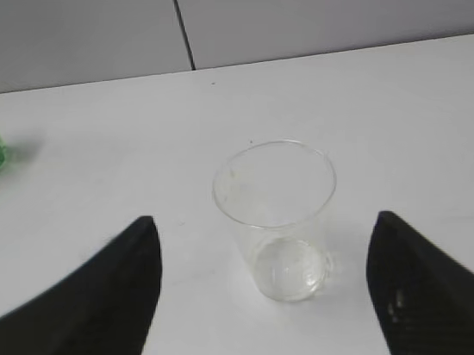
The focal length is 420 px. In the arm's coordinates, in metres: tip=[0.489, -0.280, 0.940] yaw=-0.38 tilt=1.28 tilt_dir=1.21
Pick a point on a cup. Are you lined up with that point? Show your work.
Cup: pixel (274, 189)
Spot straight below the gripper: below the image
Offset right in the image ≈ 0.001 m
Offset up in the image ≈ 0.139 m
Image right, in the arm's axes = (cos(yaw), sin(yaw)) = (cos(-0.38), sin(-0.38)) = (0.929, -0.371)
Image up, in the arm's axes = (-sin(yaw), cos(yaw)) = (0.371, 0.929)
Move = offset right × image right + offset up × image up = 0.001 × (0.929, -0.371) + 0.139 × (0.371, 0.929) = (0.052, 0.129) m
Goal = tip + move = (0.489, -0.280) + (0.052, 0.129) = (0.541, -0.151) m
Distance to move = √(0.052² + 0.129²) = 0.139 m
Lined up (within 0.02 m)? 0.139 ≥ 0.02, so no
